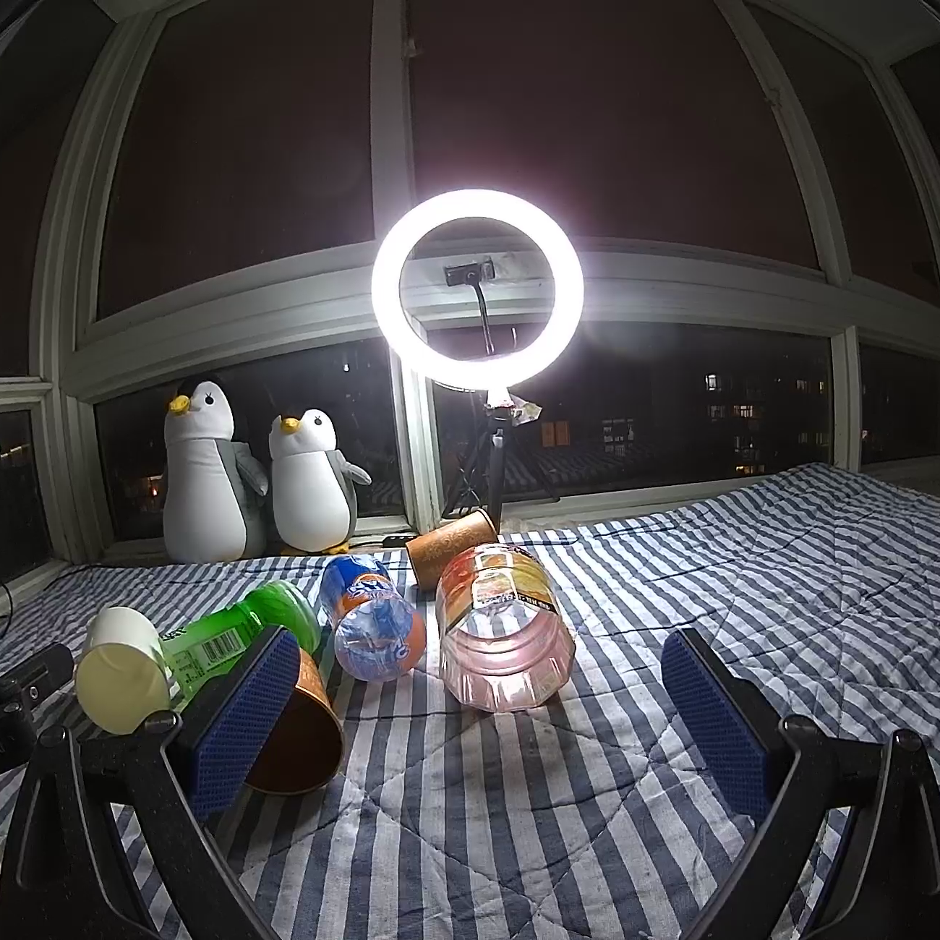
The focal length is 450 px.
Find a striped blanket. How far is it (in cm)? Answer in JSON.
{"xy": [639, 836], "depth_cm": 14.7}
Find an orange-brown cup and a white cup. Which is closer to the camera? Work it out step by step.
Orange-brown cup: at (438, 547), depth ~ 42.7 cm
White cup: at (121, 680), depth ~ 20.8 cm
Compare the depths: 20.8 < 42.7
Closer to the camera: white cup
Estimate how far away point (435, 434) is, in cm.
67.5
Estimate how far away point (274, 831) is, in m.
0.158
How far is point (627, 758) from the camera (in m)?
0.197
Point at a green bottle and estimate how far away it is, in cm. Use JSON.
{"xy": [205, 648], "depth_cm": 24.9}
